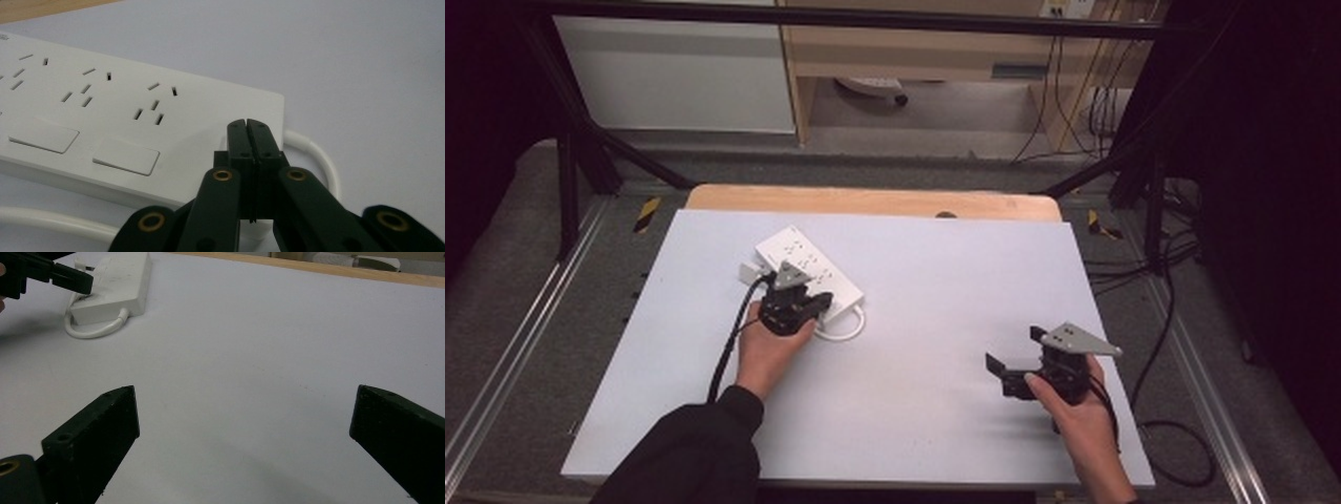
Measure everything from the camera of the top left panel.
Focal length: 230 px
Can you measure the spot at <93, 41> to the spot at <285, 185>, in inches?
around 8.4 inches

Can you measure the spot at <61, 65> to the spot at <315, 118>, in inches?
around 7.1 inches

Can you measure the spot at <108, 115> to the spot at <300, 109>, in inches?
around 5.3 inches

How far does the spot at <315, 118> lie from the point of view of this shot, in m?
around 0.173 meters

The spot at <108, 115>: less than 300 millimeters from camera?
yes

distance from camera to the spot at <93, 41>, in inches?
around 8.0 inches

